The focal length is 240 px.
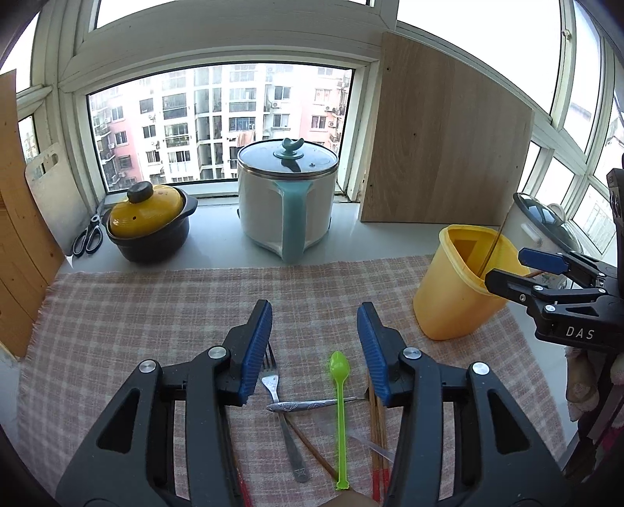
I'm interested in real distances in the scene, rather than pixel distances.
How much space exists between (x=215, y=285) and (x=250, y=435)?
22.2cm

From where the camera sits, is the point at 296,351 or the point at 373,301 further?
the point at 373,301

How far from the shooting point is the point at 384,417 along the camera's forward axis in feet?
0.721

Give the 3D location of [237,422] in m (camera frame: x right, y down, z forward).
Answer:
(-0.083, 0.194, 0.203)

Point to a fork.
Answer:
[273,384]

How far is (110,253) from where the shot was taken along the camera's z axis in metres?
0.355

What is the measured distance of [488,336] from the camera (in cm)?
30.9

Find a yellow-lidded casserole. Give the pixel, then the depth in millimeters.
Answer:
(150, 218), 312 millimeters

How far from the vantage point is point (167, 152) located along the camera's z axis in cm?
45.8

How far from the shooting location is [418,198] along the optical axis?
504mm

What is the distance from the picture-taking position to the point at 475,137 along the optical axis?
435 millimetres

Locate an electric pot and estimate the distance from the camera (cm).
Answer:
[287,199], 30.5 cm

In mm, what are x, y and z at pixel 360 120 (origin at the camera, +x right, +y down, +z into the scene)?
(101, -269, 457)

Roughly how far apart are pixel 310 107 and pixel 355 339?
1.530ft

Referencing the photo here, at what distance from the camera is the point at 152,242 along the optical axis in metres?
0.317

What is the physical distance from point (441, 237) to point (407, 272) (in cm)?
14.8

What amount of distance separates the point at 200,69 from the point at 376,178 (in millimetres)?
437

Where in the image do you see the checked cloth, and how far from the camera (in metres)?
(156, 312), 0.287 metres

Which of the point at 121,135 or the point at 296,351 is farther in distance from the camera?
the point at 121,135

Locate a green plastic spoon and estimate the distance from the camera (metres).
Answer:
(338, 406), 0.223 metres

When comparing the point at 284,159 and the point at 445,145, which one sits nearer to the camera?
the point at 284,159

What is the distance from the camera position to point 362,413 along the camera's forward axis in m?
0.226

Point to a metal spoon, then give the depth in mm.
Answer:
(308, 406), 223 mm
